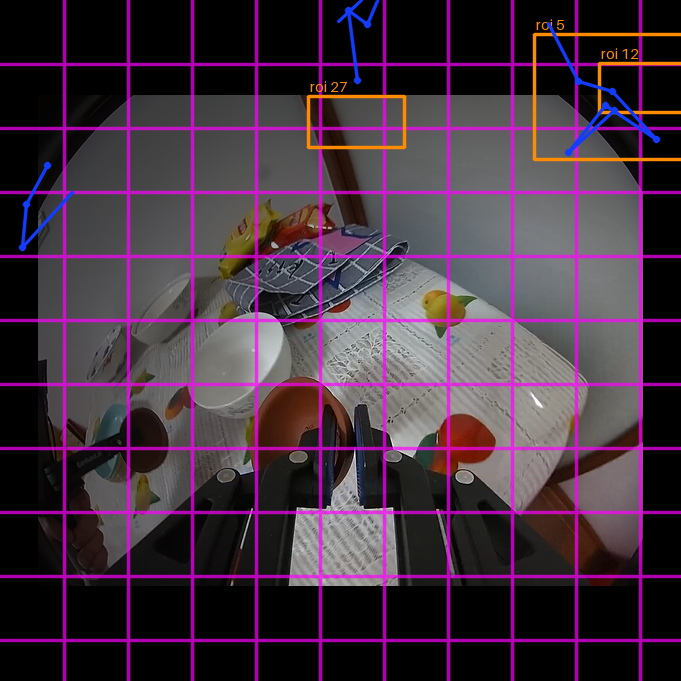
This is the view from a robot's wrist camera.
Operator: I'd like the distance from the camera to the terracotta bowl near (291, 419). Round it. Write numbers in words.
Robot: thirteen centimetres
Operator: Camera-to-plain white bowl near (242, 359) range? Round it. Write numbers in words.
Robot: twenty-seven centimetres
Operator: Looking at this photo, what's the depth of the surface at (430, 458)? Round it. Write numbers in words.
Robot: seventeen centimetres
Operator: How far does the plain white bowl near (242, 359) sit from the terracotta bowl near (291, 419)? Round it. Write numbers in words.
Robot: seventeen centimetres
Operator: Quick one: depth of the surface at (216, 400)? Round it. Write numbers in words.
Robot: twenty-two centimetres
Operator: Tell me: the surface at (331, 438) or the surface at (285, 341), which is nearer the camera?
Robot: the surface at (331, 438)
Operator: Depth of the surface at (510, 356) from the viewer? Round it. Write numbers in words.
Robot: twenty centimetres
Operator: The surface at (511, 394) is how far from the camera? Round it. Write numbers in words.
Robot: eighteen centimetres
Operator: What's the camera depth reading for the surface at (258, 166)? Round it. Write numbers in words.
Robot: forty-one centimetres
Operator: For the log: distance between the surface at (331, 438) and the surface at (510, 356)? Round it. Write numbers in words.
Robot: twenty-two centimetres
